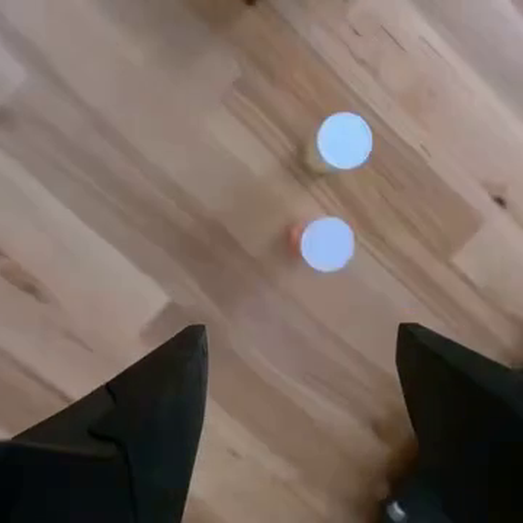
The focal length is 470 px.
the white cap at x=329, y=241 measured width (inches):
1.0
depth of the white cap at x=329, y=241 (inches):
8.6
